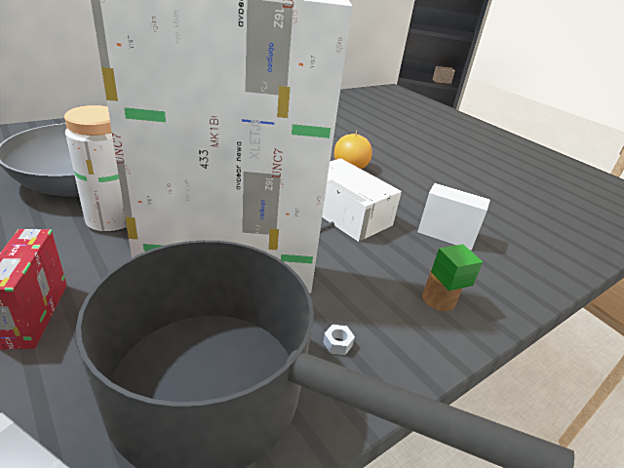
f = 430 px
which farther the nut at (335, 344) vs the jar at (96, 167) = The jar.
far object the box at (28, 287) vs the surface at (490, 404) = The surface at (490, 404).
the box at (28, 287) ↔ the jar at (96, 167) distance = 16.5 cm.
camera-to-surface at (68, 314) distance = 42.9 cm.
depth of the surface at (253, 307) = 42.8 cm.
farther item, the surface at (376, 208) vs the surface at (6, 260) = The surface at (376, 208).
